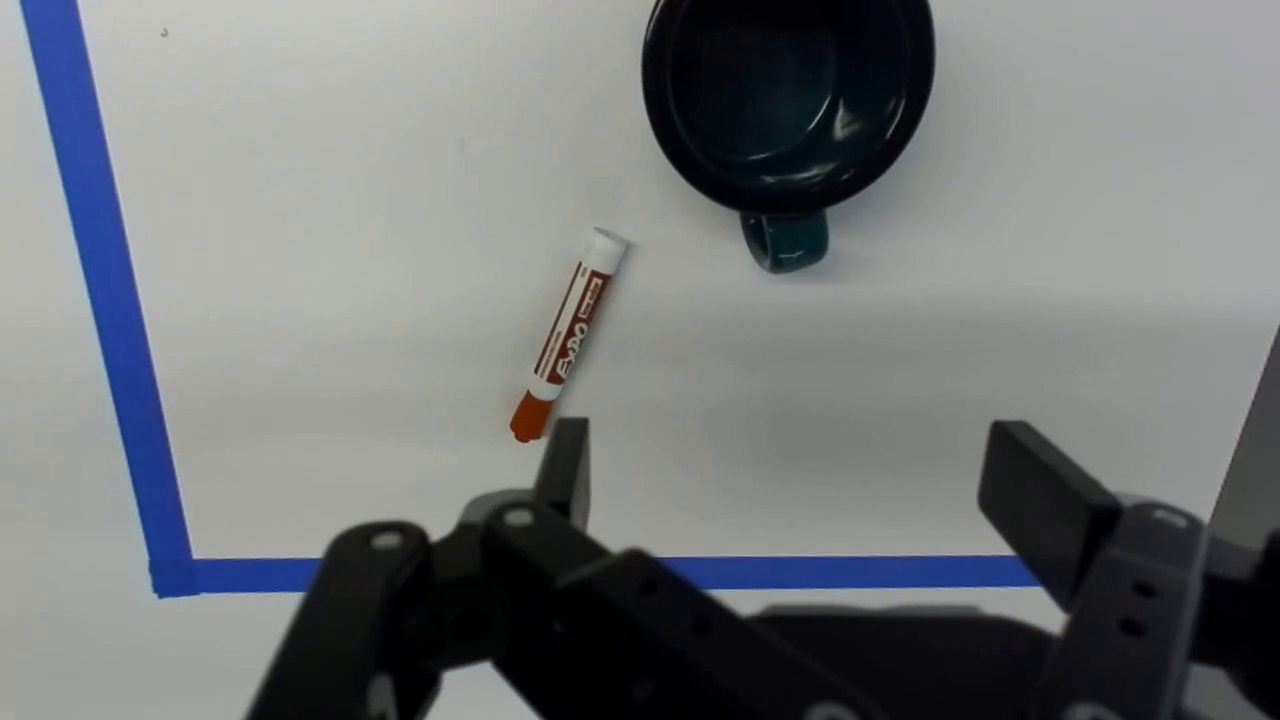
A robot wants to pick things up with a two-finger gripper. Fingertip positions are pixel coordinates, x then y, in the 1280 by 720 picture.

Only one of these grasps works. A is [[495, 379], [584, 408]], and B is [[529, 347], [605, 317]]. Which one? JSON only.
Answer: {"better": "A", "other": "slips"}

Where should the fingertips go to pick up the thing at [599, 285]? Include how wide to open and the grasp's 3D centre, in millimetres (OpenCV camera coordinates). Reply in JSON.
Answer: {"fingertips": [[527, 329], [596, 356]], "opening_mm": 38, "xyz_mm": [-42, -10, 381]}

